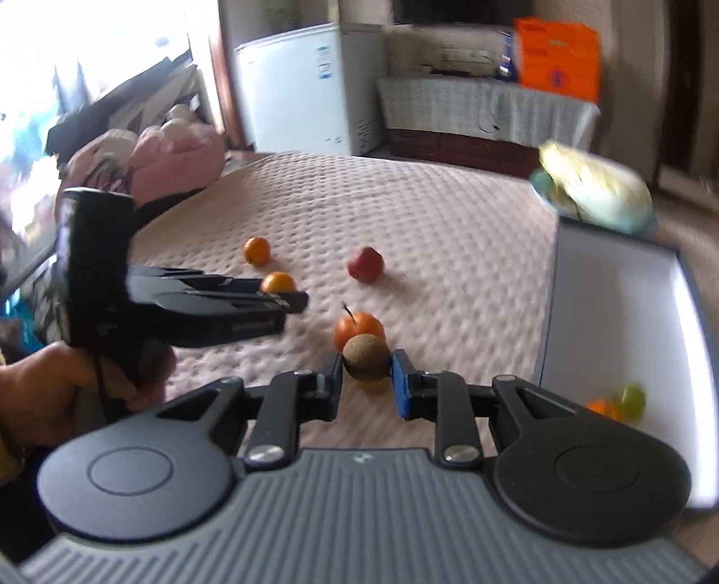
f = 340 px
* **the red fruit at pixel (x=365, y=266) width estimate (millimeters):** 34
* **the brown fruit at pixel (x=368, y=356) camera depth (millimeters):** 135
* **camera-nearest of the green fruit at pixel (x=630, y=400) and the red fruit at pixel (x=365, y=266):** green fruit
